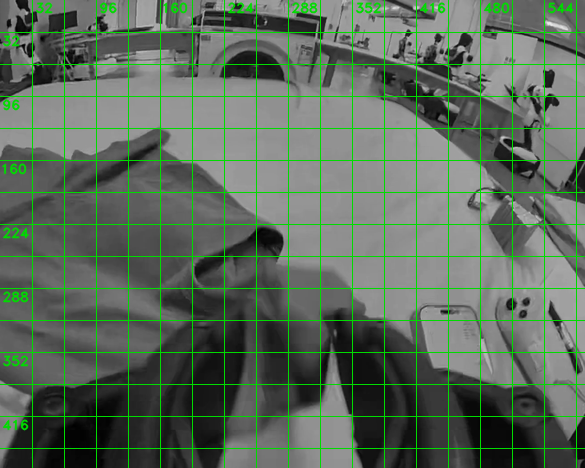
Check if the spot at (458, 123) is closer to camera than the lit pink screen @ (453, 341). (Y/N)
N

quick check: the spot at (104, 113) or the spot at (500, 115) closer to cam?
That's the spot at (104, 113).

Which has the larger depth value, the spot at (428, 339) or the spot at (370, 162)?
My answer is the spot at (370, 162).

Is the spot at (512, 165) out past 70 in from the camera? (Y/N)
Y

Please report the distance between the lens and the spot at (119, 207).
The depth is 8.2 in.

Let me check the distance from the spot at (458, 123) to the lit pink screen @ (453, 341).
Around 102.5 in, point to point.

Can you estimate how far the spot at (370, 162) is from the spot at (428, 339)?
12.9 in or so.

